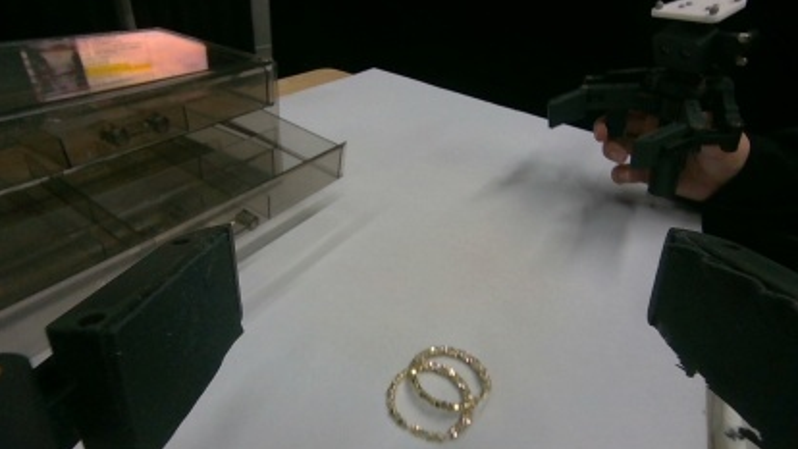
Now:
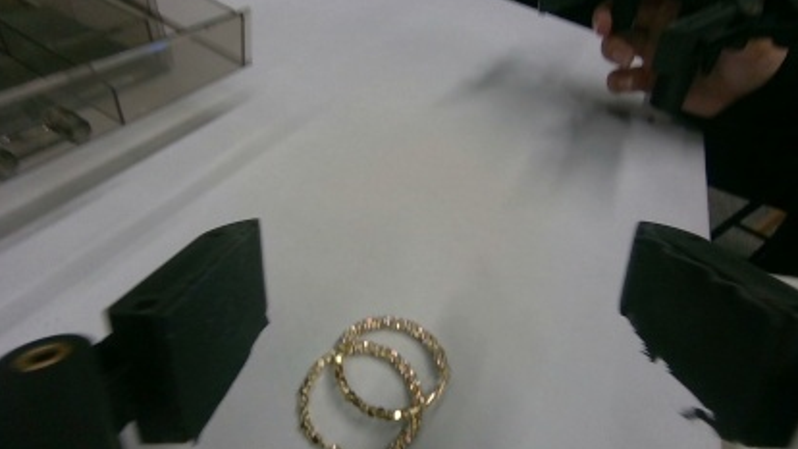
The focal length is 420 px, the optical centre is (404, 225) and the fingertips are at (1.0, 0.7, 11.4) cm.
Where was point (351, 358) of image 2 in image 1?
[421, 372]
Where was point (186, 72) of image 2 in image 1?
[306, 185]
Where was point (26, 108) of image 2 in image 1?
[225, 210]
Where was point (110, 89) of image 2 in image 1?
[267, 197]
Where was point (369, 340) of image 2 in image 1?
[433, 361]
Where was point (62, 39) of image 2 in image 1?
[226, 166]
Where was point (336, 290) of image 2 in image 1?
[408, 328]
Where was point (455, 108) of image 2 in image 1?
[489, 201]
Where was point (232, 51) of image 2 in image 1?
[332, 169]
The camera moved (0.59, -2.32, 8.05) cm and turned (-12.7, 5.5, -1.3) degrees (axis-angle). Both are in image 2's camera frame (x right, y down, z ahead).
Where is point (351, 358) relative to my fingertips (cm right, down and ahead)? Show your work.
Same point in image 1: (421, 372)
Lens distortion: small
Without the rotation = (421, 372) rotated by (12.7, -5.5, 1.3) degrees = (378, 273)
Disparity in y = 273 - 358 = -85 px
Pixels from centre = 273 - 225 = 48 px
Depth = (focal length * move down - pixels from centre * move ahead) / disparity = (420 * (-2.32) - 48 * 8.05) / (-85) = (-974.4 - 386.4) / (-85) = -1360.8 / (-85) = 16.0 cm
Right of the camera = (x - centre x) * depth / focal length = (351 - 404) * 16.0 / 420 = -2.0 cm
Down from the camera = (y - centre y) * depth / focal length = (358 - 225) * 16.0 / 420 = 5.1 cm
Offset = (right, down, depth) - fingertips = (-2.0, 5.1, 16.0) - (1.0, 0.7, 11.4) = (-3.0, 4.4, 4.6) cm
Between the fingers? no
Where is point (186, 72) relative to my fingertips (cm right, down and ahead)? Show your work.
Same point in image 1: (306, 185)
Lens distortion: small
Without the rotation = (306, 185) rotated by (12.7, -5.5, 1.3) degrees = (258, 82)
Disparity in x = 258 - 186 = 72 px
Pixels from centre = 258 - 404 = -146 px
Depth = (focal length * move right - pixels from centre * move ahead) / disparity = (420 * 0.59 - (-146) * 8.05) / 72 = (247.8 - (-1175.3)) / 72 = 1423.1 / 72 = 19.8 cm
Right of the camera ≈ -10.4 cm
Down from the camera ≈ -7.4 cm
Offset = (right, down, depth) - fingertips = (-10.4, -7.4, 19.8) - (1.0, 0.7, 11.4) = (-11.4, -8.1, 8.4) cm
Between the fingers? no
